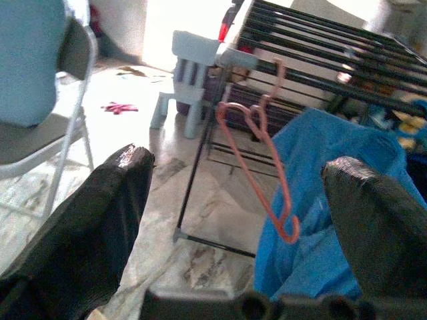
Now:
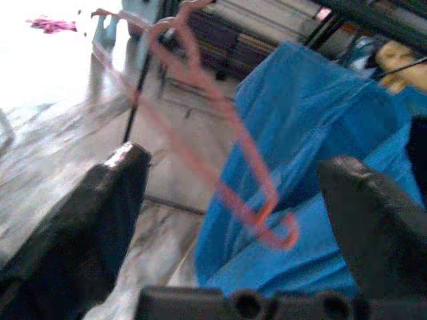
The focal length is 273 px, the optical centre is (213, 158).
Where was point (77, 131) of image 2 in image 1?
hidden
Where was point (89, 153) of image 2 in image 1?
[154, 205]
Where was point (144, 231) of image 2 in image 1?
[204, 271]
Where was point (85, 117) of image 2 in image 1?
hidden
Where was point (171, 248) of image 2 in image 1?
[229, 286]
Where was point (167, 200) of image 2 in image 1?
[220, 244]
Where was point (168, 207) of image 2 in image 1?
[222, 250]
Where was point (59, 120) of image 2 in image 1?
hidden
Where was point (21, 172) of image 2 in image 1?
hidden
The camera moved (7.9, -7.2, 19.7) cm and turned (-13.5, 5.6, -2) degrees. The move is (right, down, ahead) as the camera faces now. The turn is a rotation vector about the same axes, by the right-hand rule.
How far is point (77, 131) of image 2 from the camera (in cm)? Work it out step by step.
Same point in image 1: hidden, so can't triangulate
Depth by eye ≈ 110.0 cm
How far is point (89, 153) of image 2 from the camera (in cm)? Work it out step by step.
Same point in image 1: (154, 205)
Lens distortion: small
Without the rotation = (154, 205) rotated by (13.5, -5.6, 2) degrees = (126, 138)
Parallax in x = 126 - 89 = 37 px
Pixels from centre = 126 - 213 = -87 px
Depth = (focal length * move right - pixels from centre * move ahead) / parallax = (273 * 7.9 - (-87) * 19.7) / 37 = (2156.7 - (-1713.9)) / 37 = 3870.6 / 37 = 104.6 cm
